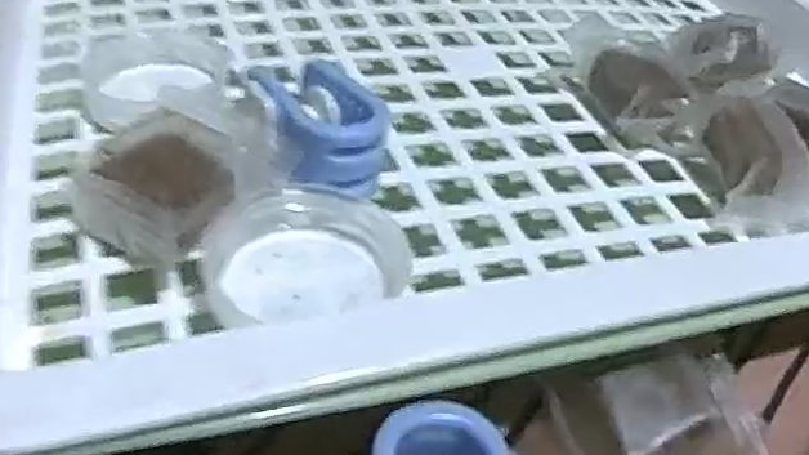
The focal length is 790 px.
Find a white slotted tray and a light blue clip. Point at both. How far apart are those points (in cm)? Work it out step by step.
White slotted tray: pixel (8, 339), depth ≈ 14.4 cm
Light blue clip: pixel (338, 154), depth ≈ 17.2 cm
Offset across the image ≈ 7.6 cm
Depth offset = 17.2 - 14.4 = 2.8 cm
Distance = sqrt(offset across the image^2 + depth offset^2) = sqrt(7.6^2 + 2.8^2) = 8.1 cm
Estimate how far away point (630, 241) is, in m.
0.190
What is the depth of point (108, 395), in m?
0.110
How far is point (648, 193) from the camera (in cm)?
20.5
